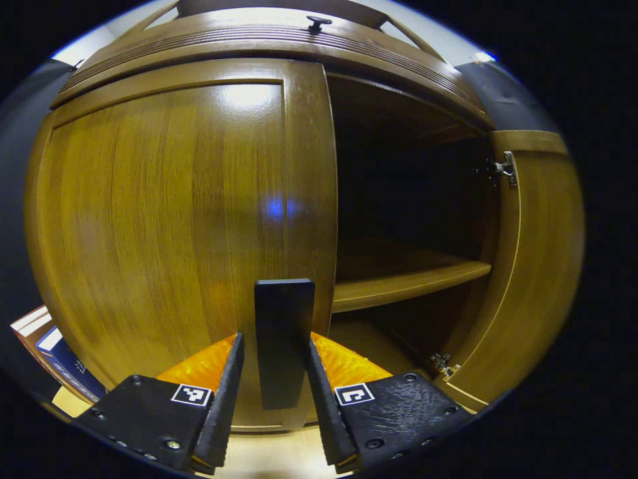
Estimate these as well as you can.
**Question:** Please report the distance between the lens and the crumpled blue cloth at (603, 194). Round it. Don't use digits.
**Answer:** no crumpled blue cloth visible

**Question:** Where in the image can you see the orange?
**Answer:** not visible

**Question:** Can you see the brown wooden double-door shoe cabinet?
**Answer:** yes

**Question:** What's the range from the camera to the spot at pixel (186, 136)? Round it. Don't use digits.
**Answer:** ten centimetres

